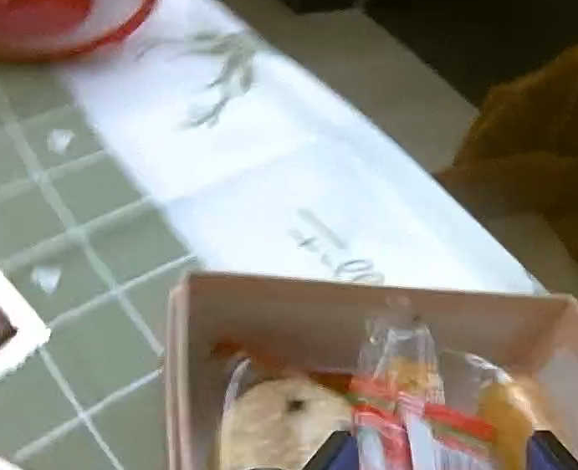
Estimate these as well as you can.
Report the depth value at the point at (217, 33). 47.2 cm
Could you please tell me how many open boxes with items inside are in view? Just one.
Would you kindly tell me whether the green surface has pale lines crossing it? Yes, pale lines cross the green surface in a grid pattern.
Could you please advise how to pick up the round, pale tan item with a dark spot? Grip it lightly by its sides and lift it slowly, as it may be easily crushed or broken.
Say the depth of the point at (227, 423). 24.4 cm
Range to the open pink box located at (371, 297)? 26.2 cm
